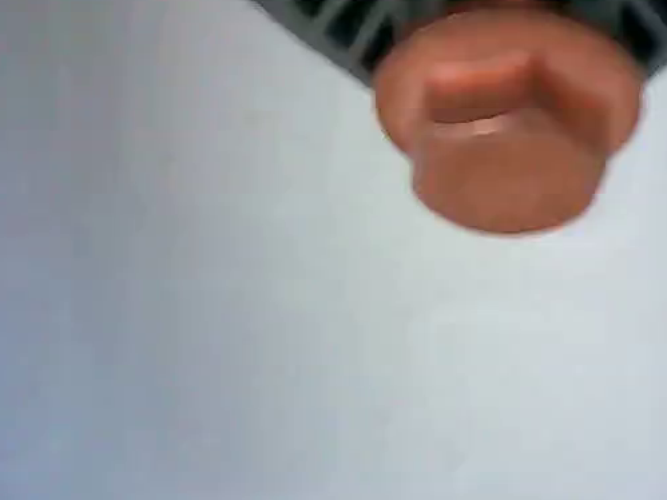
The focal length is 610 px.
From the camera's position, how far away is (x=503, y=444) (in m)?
0.293

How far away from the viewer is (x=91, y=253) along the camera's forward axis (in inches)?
10.72

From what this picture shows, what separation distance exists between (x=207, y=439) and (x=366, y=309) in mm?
93

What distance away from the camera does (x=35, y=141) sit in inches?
10.61

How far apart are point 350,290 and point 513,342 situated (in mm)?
84

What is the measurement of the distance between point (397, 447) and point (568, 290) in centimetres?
11.2

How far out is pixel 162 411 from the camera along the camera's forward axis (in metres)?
0.275

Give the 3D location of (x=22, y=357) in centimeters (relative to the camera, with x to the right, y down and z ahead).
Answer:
(-13.6, 4.7, 26.8)

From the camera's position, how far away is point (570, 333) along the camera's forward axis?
0.979 feet

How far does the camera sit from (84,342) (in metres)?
0.272

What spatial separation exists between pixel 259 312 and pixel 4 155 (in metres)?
0.132

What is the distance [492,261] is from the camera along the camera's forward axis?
296 millimetres

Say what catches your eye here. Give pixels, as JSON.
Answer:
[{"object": "copper bolt", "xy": [505, 116]}]

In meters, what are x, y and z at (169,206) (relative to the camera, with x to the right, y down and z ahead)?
(-0.075, -0.020, 0.277)

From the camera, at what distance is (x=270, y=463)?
0.280 metres
